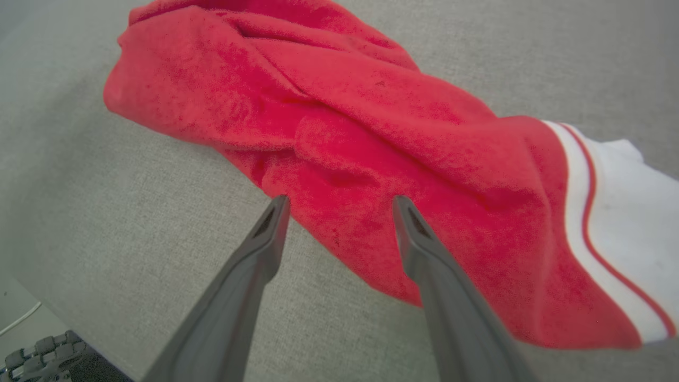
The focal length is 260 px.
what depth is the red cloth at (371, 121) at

5.0 inches

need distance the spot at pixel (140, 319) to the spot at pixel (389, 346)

6.3 inches

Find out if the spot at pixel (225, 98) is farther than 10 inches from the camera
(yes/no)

no

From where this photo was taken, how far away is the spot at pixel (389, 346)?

5.3 inches

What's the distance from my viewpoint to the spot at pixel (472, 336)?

2.3 inches

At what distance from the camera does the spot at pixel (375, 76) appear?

5.3 inches

